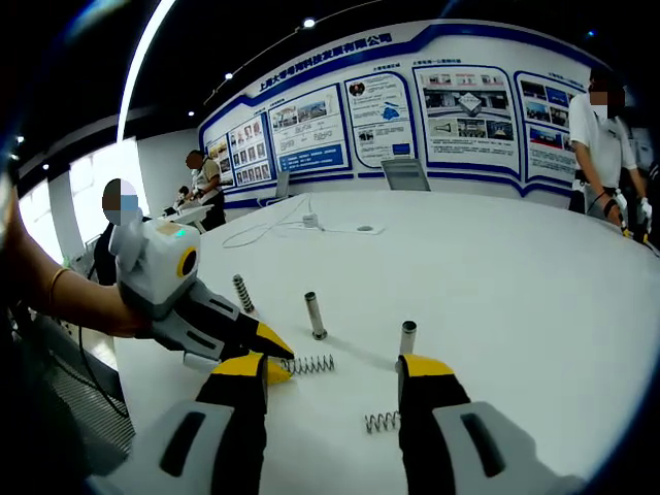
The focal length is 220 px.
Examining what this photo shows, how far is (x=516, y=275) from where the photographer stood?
0.856 ft

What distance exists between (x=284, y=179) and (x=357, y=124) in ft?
4.029

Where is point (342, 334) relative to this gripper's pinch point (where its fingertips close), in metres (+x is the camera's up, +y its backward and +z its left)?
(-0.028, -0.108, -0.006)

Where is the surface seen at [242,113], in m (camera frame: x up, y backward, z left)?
(2.300, -2.752, 1.481)

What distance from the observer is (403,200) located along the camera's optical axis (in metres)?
0.810

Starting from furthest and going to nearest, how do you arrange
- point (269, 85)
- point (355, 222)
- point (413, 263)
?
point (269, 85)
point (355, 222)
point (413, 263)

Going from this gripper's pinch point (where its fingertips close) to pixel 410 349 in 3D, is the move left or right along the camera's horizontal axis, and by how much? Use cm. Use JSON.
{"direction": "right", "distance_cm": 6.0}

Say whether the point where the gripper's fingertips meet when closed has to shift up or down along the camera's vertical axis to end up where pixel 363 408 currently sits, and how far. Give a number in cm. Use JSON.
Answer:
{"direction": "down", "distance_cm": 6.6}

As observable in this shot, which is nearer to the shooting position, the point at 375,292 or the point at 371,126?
the point at 375,292

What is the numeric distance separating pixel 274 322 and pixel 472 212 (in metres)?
0.647

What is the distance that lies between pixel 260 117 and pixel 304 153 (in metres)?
1.042

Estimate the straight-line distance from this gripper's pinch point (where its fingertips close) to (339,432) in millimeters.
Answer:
78

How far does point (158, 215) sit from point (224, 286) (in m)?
4.543

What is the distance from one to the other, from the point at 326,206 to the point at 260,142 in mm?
2711

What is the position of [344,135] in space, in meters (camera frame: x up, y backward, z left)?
(1.343, -2.170, -0.124)

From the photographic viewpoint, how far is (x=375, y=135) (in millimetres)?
1996

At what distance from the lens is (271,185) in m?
3.122

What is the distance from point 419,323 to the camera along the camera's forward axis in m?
0.229

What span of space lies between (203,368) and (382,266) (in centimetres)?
30.5

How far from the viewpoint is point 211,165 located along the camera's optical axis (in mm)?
2164

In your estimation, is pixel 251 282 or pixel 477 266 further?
pixel 251 282

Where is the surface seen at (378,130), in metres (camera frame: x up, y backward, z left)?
(1.293, -1.946, -0.467)

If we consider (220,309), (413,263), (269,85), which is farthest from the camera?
(269,85)

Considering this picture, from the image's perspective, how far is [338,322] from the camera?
0.254 metres

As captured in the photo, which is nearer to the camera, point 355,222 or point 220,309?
point 220,309

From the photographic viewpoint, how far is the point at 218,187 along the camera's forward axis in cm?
226.6

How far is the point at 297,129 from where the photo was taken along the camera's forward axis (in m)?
2.435
